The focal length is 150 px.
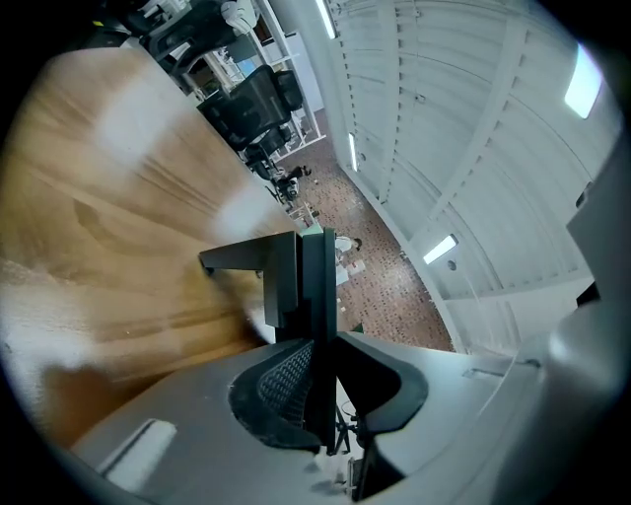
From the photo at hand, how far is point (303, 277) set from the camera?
0.305ft

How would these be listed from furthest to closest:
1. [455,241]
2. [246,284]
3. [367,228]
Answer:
[367,228]
[455,241]
[246,284]

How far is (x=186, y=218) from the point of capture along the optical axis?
109 millimetres

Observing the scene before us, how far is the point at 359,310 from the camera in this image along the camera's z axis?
3001mm

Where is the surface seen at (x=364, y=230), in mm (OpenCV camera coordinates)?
(1159, -573, 3550)

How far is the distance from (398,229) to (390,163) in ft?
4.985

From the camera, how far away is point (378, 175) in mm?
3266

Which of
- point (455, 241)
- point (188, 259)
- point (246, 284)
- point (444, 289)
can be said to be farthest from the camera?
point (444, 289)

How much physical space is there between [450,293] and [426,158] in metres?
2.628

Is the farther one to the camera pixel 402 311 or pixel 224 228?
pixel 402 311

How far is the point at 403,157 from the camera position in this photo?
84.94 inches

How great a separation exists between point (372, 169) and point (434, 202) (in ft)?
6.263

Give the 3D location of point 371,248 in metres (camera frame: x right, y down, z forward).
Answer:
(1.266, -0.128, 3.375)

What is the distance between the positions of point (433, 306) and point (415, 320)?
1.616ft

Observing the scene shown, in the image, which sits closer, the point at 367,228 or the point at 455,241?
the point at 455,241

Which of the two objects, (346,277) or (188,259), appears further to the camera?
(346,277)

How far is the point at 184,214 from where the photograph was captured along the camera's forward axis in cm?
10.8

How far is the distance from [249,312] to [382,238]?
143.79 inches

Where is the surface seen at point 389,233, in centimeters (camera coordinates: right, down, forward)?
(175.6, -49.0, 337.3)

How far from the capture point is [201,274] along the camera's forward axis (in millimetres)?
103

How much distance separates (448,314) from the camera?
91.92 inches

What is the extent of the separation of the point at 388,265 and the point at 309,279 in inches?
136.10

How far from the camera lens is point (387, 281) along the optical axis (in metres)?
3.034
